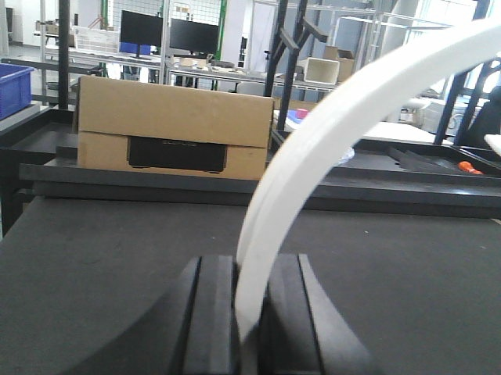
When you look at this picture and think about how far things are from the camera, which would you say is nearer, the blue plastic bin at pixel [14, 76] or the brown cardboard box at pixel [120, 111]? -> brown cardboard box
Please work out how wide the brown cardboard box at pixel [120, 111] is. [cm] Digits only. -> 21.2
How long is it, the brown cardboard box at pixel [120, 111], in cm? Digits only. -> 44.8
